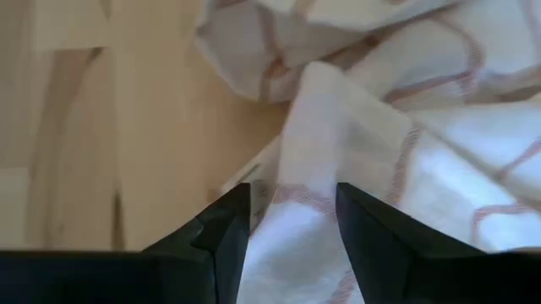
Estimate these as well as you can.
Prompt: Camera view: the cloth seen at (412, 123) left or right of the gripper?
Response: right

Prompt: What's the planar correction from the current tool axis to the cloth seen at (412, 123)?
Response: right by 4.8 cm, then up by 2.8 cm

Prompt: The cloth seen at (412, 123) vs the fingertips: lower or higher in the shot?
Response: higher

